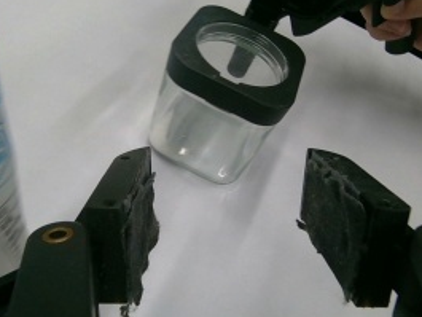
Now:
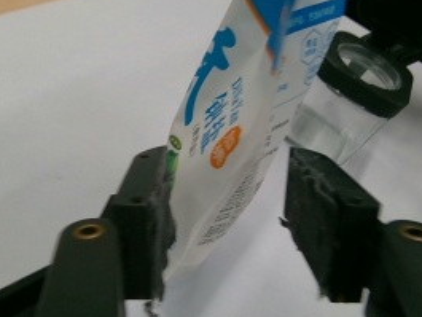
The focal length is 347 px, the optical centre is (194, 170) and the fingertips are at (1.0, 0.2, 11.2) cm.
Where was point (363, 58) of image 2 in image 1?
[246, 38]
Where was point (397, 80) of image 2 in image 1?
[284, 65]
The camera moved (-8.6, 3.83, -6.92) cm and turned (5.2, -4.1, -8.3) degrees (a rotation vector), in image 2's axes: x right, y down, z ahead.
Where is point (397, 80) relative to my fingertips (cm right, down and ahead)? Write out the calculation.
Match in image 1: (284, 65)
Lens distortion: small
Corrected for the turn = (284, 65) rotated by (-5.2, 4.1, 8.3) degrees = (321, 112)
Parallax in x = 321 - 397 = -76 px
Pixels from centre = 321 - 194 = 127 px
Depth = (focal length * move right - pixels from centre * move ahead) / parallax = (347 * (-8.6) - 127 * (-6.92)) / (-76) = (-2984.2 - (-878.84)) / (-76) = -2105.36 / (-76) = 27.7 cm
Right of the camera: about 16.4 cm
Down from the camera: about -7.3 cm
Offset = (right, down, depth) - fingertips = (16.4, -7.3, 27.7) - (1.0, 0.2, 11.2) = (15.4, -7.5, 16.5) cm
Between the fingers? no
